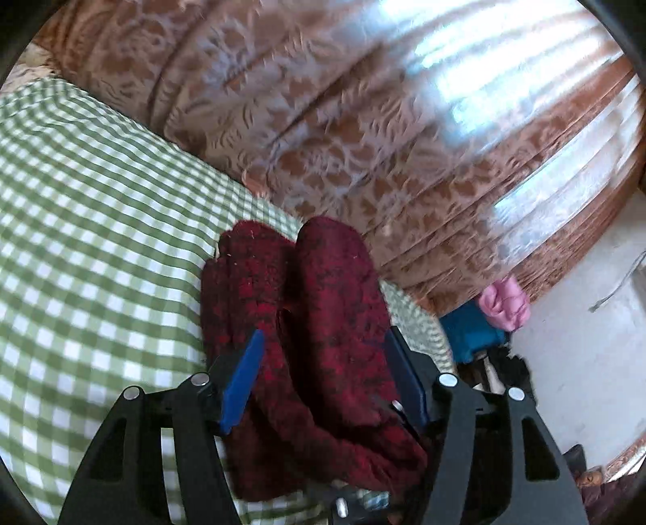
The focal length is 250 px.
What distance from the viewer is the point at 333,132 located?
0.432 meters

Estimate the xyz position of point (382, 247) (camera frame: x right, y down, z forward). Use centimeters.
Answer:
(16.1, -6.1, 64.9)

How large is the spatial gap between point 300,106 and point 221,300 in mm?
330

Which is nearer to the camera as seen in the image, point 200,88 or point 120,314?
point 120,314

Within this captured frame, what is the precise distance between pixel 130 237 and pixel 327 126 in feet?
1.305

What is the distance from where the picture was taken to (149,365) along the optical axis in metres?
0.155

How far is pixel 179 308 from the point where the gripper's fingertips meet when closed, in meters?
0.156

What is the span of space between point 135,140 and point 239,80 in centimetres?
18.7

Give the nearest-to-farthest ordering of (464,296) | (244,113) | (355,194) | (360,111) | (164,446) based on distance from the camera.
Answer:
(164,446) < (244,113) < (360,111) < (355,194) < (464,296)

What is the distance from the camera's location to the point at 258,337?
0.355ft

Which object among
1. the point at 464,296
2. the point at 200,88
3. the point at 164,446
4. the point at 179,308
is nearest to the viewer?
the point at 164,446

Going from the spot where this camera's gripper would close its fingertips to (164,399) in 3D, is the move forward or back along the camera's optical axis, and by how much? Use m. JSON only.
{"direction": "back", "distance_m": 0.066}

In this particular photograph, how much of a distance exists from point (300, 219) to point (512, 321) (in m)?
0.944

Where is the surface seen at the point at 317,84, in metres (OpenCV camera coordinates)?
(-0.007, -0.293, 0.311)

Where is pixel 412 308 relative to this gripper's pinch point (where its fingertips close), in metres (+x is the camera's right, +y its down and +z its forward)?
(0.329, 0.104, 0.726)

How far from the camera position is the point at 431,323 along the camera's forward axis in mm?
916

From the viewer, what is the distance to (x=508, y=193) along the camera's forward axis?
0.493 m

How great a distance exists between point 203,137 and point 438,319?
111.4 centimetres

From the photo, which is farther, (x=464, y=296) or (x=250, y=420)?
(x=464, y=296)

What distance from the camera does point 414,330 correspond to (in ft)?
2.501

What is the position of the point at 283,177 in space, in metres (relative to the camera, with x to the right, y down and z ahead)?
(-0.081, -0.198, 0.496)

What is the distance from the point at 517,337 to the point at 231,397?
1658 mm

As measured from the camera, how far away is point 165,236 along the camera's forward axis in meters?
0.242

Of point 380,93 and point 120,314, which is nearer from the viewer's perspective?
point 120,314

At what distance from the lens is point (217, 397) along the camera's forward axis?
68 millimetres

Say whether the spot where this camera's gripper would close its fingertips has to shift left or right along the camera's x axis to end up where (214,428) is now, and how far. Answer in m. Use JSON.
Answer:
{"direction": "left", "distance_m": 0.033}

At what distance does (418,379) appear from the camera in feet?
0.250
